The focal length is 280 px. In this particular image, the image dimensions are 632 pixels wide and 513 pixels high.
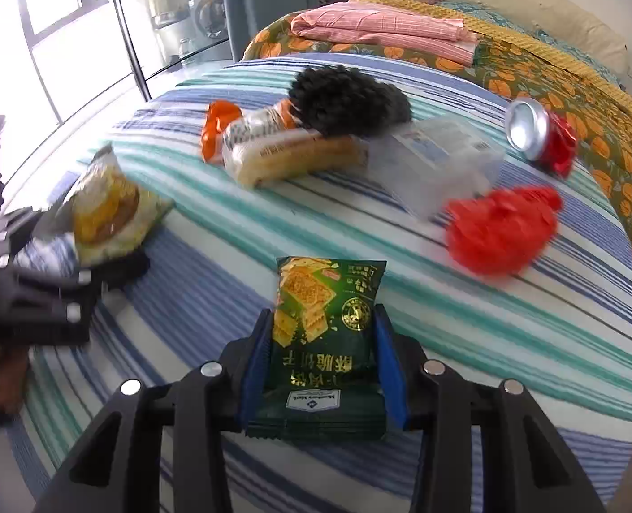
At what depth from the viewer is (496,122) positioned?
23.5 centimetres

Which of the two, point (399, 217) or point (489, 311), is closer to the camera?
point (489, 311)

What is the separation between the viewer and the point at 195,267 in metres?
0.149

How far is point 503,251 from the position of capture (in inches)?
4.42

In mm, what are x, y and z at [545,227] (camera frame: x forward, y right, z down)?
(115, 129, -16)

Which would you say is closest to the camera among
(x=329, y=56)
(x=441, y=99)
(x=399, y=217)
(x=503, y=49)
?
(x=399, y=217)

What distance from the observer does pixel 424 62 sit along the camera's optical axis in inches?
13.42

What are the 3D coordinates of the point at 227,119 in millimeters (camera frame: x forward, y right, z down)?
(189, -69, -107)

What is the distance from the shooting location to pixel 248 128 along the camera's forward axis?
0.177 meters

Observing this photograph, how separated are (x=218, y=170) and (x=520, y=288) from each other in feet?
0.735

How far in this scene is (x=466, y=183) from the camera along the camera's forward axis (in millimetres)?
147

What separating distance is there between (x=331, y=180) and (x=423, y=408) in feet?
0.496

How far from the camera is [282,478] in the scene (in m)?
0.087

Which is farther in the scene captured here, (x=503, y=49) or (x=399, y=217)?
(x=503, y=49)

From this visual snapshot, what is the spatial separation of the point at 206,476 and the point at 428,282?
0.129 metres

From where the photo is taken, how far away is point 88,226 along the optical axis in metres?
0.127

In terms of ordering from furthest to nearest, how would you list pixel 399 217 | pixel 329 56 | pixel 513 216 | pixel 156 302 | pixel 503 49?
pixel 503 49, pixel 329 56, pixel 399 217, pixel 156 302, pixel 513 216

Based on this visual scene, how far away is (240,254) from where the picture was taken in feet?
0.499

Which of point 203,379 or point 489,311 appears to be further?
point 489,311

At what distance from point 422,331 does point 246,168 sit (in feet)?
0.450

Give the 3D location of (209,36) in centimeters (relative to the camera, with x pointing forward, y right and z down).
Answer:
(162.0, -89.7, -182.5)

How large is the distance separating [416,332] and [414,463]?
63mm

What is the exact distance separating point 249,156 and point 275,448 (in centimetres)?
16.0
